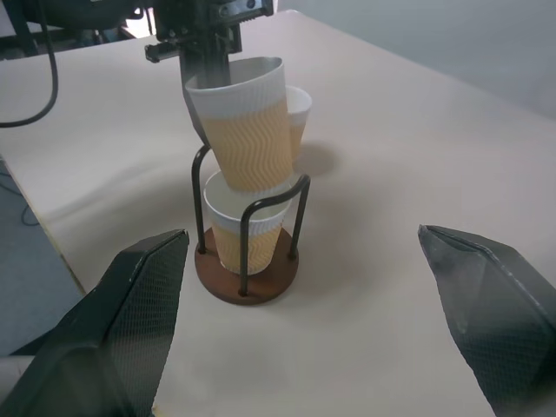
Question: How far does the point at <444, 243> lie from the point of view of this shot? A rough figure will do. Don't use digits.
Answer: eighty-eight millimetres

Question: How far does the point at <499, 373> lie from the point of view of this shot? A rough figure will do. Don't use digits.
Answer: sixty-nine millimetres

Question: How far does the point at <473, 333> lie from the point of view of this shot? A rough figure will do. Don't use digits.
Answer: seventy-six millimetres

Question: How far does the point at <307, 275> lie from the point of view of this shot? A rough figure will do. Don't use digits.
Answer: three hundred thirty-six millimetres

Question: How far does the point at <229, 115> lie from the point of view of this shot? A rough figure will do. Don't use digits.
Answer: two hundred fifteen millimetres

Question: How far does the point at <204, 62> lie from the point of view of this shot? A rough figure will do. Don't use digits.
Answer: two hundred forty-one millimetres

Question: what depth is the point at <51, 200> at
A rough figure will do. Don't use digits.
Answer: three hundred ninety millimetres

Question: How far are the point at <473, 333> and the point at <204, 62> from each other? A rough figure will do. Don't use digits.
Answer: two hundred thirty millimetres

